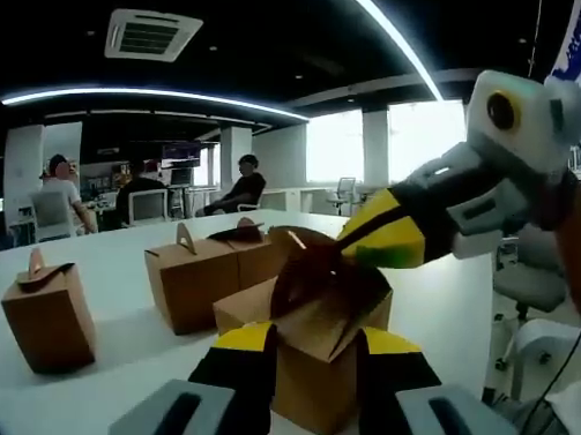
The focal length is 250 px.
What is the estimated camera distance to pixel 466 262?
40.7 centimetres

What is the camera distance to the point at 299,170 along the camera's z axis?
18.498 feet

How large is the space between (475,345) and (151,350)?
13.32 inches

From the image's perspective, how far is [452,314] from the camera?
9.55 inches

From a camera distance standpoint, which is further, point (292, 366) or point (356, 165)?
point (356, 165)

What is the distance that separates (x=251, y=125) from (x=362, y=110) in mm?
2710

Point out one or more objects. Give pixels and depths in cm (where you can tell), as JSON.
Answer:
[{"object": "brown paper boxes", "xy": [195, 280], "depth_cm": 24.7}, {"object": "held box", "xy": [315, 365], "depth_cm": 10.3}, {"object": "white table", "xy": [119, 365]}]

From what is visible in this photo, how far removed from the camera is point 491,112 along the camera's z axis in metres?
0.104

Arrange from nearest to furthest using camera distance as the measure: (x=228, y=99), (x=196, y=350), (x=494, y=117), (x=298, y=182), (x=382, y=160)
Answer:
(x=494, y=117) < (x=196, y=350) < (x=228, y=99) < (x=382, y=160) < (x=298, y=182)

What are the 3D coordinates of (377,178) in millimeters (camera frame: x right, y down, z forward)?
(1716, -784, 4608)

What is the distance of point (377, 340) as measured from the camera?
0.298 feet

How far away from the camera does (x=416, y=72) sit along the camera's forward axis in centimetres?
308.0

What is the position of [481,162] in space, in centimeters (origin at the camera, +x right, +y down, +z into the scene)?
(13.6, -4.0, 13.3)

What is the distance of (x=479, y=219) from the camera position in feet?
0.353

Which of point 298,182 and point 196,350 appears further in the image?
point 298,182

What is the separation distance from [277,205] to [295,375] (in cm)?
433.8

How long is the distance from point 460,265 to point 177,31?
264.2 cm

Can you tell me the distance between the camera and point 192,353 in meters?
0.205
